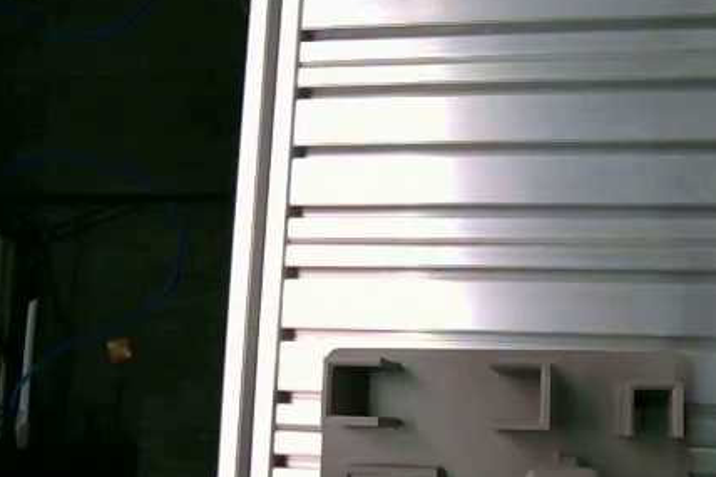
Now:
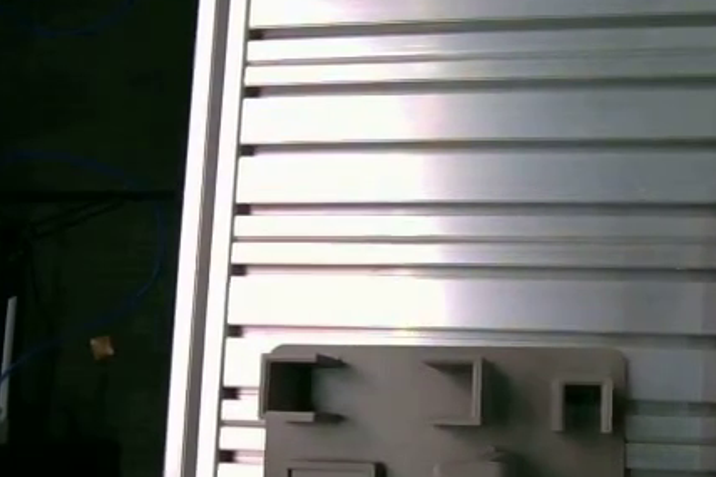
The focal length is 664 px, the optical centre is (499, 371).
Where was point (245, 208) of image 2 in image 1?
[297, 210]
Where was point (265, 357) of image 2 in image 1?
[327, 361]
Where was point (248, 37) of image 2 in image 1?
[300, 38]
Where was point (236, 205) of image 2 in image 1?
[289, 207]
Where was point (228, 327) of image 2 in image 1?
[282, 330]
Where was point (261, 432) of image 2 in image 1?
[317, 437]
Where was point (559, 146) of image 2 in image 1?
[619, 148]
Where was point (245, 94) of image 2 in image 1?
[297, 95]
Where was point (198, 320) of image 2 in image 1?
[251, 323]
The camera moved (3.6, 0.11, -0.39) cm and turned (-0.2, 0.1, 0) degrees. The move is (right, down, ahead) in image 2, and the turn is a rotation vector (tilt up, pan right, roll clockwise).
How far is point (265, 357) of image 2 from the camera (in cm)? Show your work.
Same point in image 1: (327, 361)
Lens distortion: small
Corrected for the turn = (327, 361) rotated by (0.2, -0.1, 0) degrees = (326, 359)
Shift in x = 326 - 265 = 61 px
Pixels from centre = 326 - 499 = -173 px
Depth = (focal length · move right - pixels from centre · move ahead) / shift = (664 · 3.6 - (-173) · (-0.39)) / 61 = (2390.4 - 67.47) / 61 = 2322.93 / 61 = 38.1 cm
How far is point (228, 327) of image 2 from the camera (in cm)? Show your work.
Same point in image 1: (282, 330)
Lens distortion: small
Corrected for the turn = (282, 330) rotated by (0.2, -0.1, 0) degrees = (281, 328)
Shift in x = 281 - 228 = 53 px
Pixels from centre = 281 - 499 = -218 px
Depth = (focal length · move right - pixels from centre · move ahead) / shift = (664 · 3.6 - (-218) · (-0.39)) / 53 = (2390.4 - 85.02) / 53 = 2305.38 / 53 = 43.5 cm
